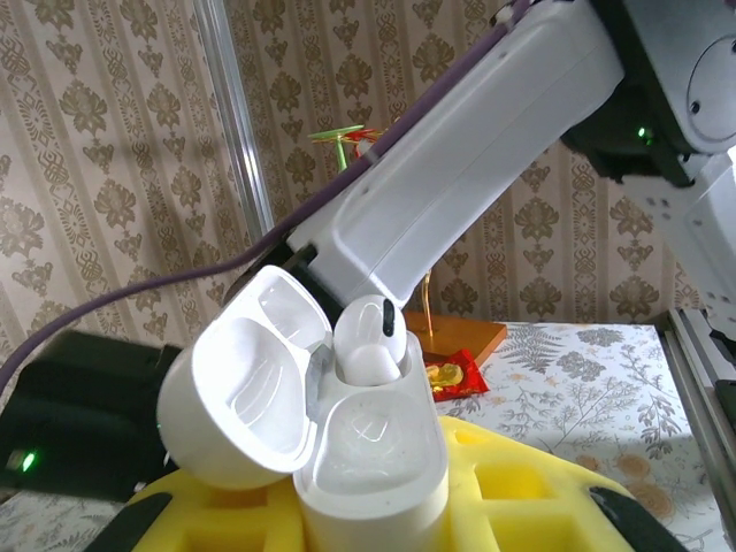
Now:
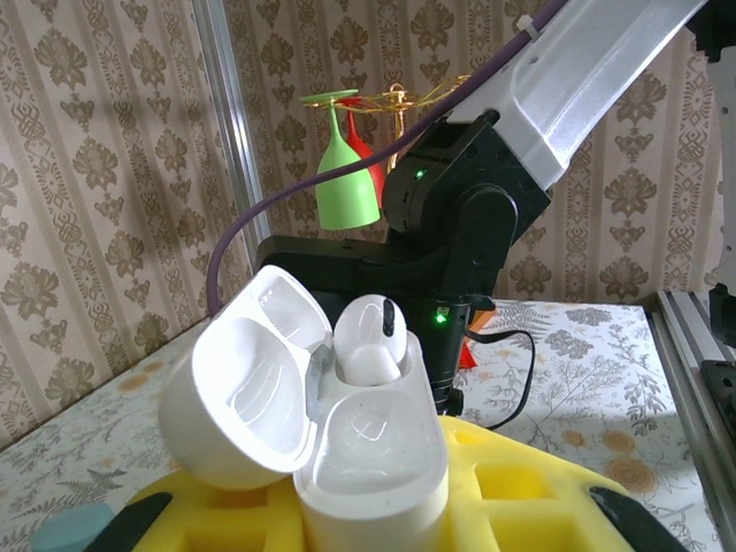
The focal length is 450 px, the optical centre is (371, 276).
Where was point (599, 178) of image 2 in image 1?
[604, 200]
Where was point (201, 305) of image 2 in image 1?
hidden
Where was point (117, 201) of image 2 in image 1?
[136, 238]
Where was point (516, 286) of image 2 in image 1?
[527, 308]
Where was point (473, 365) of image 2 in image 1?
[485, 389]
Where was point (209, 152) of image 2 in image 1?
[223, 186]
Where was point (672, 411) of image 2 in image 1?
[687, 433]
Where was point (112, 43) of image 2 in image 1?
[130, 89]
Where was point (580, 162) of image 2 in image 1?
[584, 185]
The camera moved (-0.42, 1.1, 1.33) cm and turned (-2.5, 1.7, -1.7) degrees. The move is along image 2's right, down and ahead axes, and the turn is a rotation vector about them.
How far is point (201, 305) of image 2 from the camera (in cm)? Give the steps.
Match in image 1: hidden, so can't triangulate
Estimated depth ~ 82.2 cm
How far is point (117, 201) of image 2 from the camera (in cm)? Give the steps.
Match in image 1: (136, 238)
Lens distortion: small
Corrected for the turn = (136, 238) rotated by (2.5, -1.7, 1.7) degrees = (119, 210)
Disparity in y = 210 - 201 = 9 px, too small to triangulate
Estimated depth ~ 66.4 cm
